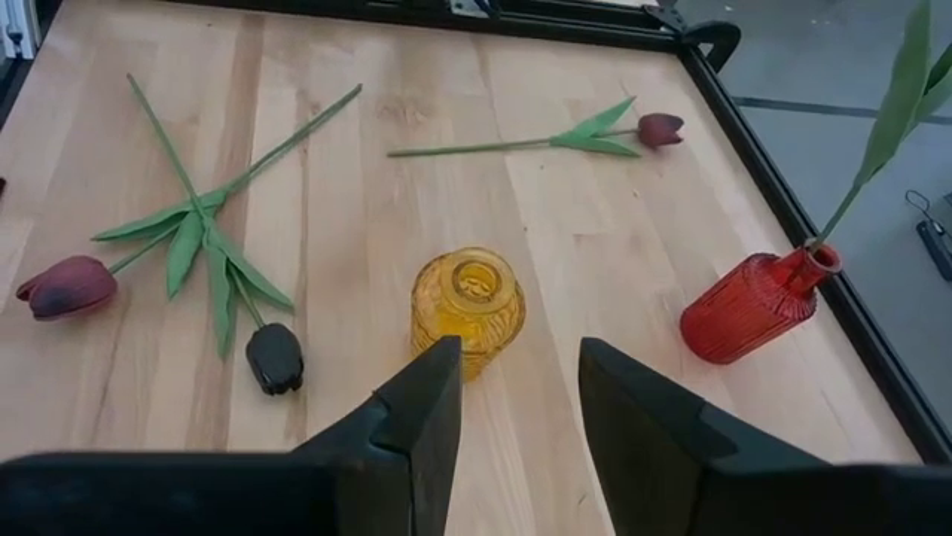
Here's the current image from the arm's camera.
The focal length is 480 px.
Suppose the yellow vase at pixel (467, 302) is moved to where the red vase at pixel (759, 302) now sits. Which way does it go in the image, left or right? right
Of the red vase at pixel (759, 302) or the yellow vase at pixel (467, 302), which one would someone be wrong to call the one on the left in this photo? the red vase
